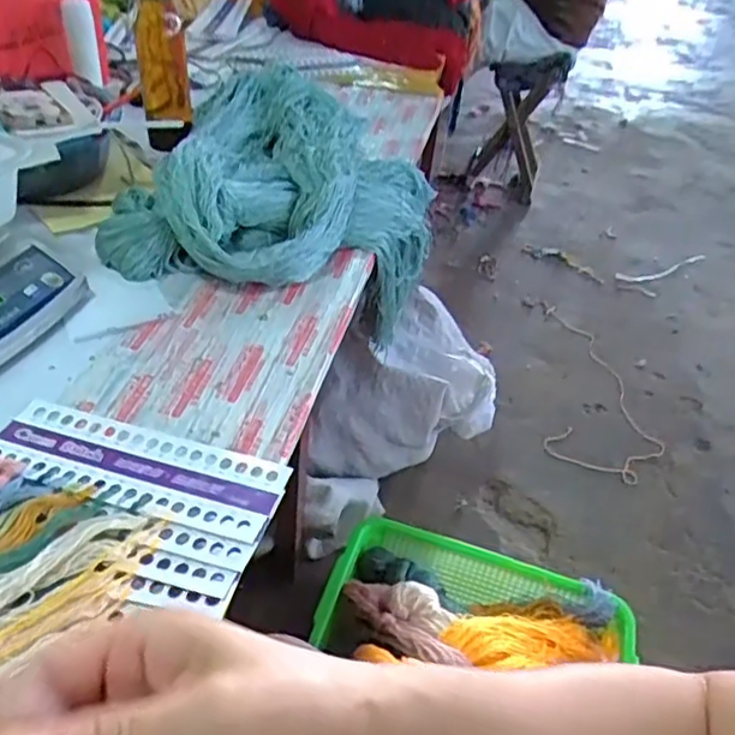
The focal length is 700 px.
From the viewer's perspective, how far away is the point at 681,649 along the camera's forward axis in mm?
1166

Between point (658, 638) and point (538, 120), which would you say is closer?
point (658, 638)

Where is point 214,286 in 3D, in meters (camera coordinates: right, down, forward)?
(-0.164, -0.087, 0.746)

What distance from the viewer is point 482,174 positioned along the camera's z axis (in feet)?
7.966

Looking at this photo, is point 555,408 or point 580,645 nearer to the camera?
point 580,645

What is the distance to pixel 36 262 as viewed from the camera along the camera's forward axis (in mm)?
686

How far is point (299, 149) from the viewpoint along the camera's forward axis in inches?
35.61

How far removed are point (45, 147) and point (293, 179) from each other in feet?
0.929

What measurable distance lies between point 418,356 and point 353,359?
11.9 cm

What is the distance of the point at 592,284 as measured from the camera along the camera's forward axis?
2.047 m

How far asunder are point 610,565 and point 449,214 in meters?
1.273

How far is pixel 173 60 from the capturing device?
0.920m

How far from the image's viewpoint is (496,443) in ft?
4.918

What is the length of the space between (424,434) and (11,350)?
2.341 ft

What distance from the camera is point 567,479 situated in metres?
1.456

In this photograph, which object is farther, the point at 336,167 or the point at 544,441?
the point at 544,441

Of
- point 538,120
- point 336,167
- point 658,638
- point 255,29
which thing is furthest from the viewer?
point 538,120

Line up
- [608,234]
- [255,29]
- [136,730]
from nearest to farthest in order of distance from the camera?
[136,730] → [255,29] → [608,234]

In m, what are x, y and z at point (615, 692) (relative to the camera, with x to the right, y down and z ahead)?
(0.118, 0.154, 0.334)

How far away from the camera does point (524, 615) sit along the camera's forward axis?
3.521 ft

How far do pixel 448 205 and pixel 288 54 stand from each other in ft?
3.415

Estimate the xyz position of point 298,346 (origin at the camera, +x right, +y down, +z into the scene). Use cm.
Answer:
(-6.8, -2.0, 68.6)

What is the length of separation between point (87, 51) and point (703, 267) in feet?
6.161
